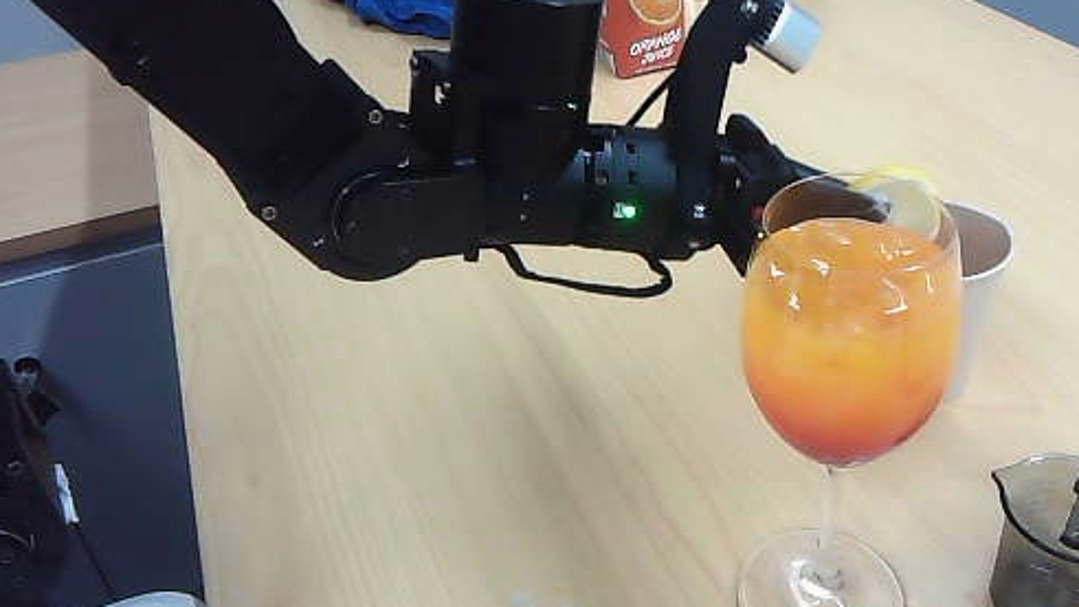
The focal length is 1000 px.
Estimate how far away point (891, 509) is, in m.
0.490
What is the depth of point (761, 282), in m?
0.347
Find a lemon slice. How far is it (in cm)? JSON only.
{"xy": [906, 192], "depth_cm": 34.7}
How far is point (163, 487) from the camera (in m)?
1.186
